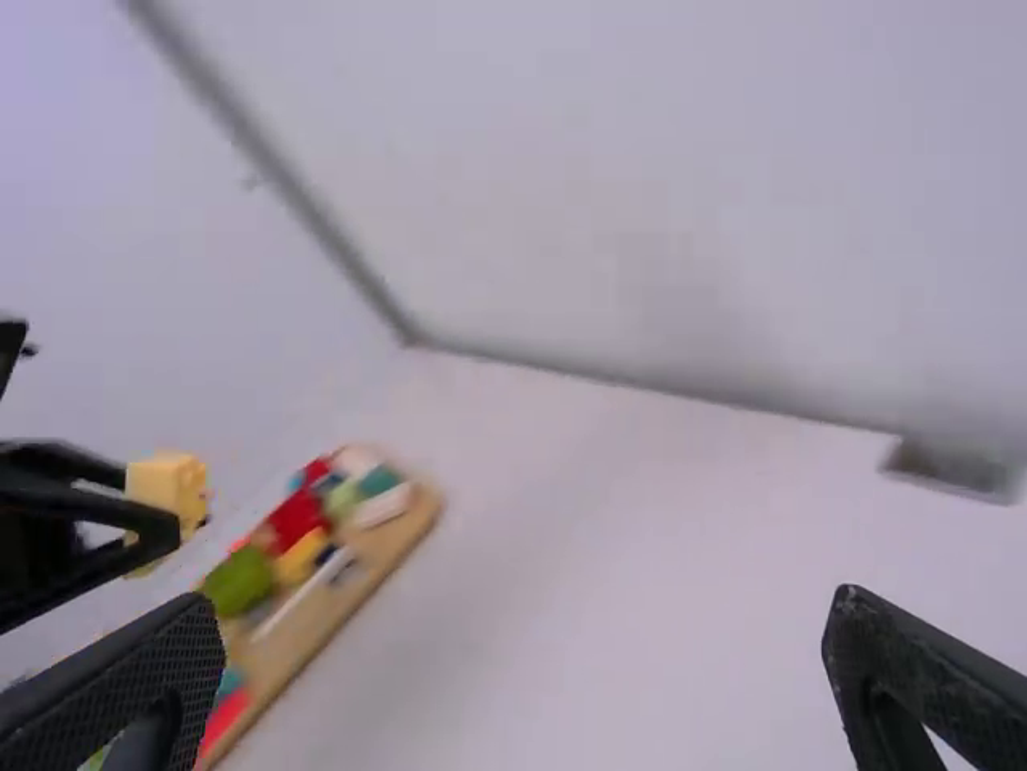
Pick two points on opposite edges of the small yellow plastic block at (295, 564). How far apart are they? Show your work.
True size ≈ 6.3 cm
Endpoints: (276, 580), (327, 538)
Size in pixels = √((327 − 276)² + (580 − 538)²) = 66 px
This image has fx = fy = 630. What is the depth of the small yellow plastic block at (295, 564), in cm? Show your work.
Depth = focal length × true size ÷ size in pixels = 630 × 6.3 ÷ 66 = 60.1 cm
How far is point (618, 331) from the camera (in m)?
0.514
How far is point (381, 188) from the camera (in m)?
0.624
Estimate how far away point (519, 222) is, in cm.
50.7
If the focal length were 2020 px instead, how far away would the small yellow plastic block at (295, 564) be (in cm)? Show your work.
Depth = focal length × true size ÷ size in pixels = 2020 × 6.3 ÷ 66 = 192.8 cm
